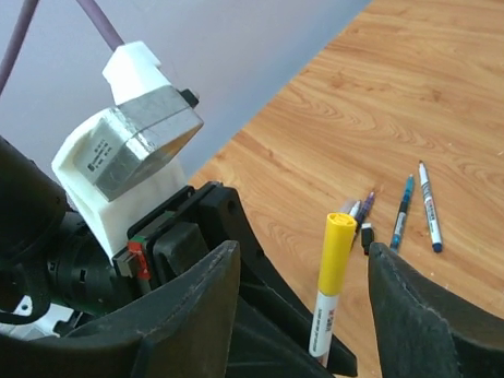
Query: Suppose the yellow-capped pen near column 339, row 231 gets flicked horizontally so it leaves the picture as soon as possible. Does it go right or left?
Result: right
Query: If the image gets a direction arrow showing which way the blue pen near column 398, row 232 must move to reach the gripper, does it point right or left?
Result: left
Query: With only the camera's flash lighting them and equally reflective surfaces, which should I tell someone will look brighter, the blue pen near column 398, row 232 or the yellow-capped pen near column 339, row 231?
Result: the yellow-capped pen
